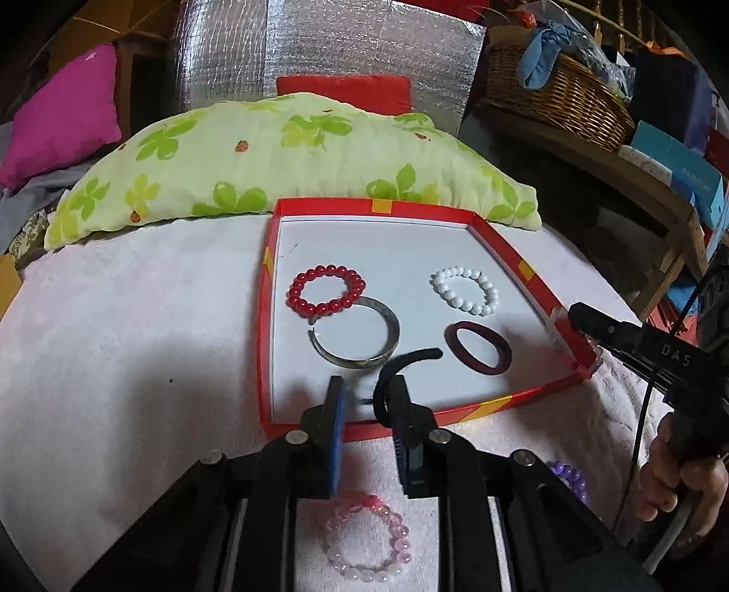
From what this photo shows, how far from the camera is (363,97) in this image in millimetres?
653

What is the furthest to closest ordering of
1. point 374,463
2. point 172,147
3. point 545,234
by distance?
point 545,234 → point 172,147 → point 374,463

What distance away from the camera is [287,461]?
63mm

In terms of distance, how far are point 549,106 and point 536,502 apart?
788 mm

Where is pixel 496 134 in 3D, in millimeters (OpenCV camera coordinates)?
(503, -674, 815)

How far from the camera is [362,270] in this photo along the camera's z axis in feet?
0.82

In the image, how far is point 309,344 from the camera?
18.5 cm

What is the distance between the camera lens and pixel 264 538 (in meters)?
0.04

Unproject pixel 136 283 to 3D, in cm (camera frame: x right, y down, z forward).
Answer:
(-22.2, -2.7, 20.3)

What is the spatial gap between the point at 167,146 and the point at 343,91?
0.60 metres

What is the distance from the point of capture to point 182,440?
123 millimetres

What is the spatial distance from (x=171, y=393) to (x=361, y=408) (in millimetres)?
123

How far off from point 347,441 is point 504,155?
1.15m

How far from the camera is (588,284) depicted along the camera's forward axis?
1.197 feet

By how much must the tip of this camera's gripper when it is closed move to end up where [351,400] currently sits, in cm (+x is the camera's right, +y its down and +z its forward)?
(-0.7, 1.7, 2.9)

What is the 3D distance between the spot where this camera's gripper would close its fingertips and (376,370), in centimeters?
4.9

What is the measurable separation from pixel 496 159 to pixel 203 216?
1.04m

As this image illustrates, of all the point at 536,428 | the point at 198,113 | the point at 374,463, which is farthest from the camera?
the point at 198,113

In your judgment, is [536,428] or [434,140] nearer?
[536,428]

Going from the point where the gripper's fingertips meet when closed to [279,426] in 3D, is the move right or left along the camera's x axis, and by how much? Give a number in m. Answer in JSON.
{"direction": "left", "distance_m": 0.038}

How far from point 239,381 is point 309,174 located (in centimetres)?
26.6

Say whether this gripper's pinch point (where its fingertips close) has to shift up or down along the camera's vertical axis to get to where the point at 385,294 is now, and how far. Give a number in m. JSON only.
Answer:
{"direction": "up", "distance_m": 0.049}

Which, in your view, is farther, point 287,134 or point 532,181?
point 532,181

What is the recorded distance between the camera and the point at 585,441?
0.15 m

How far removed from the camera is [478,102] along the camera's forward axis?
0.69m

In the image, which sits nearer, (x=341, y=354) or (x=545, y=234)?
(x=341, y=354)

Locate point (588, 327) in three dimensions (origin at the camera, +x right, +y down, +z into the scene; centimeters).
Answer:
(15.7, 1.1, 14.9)
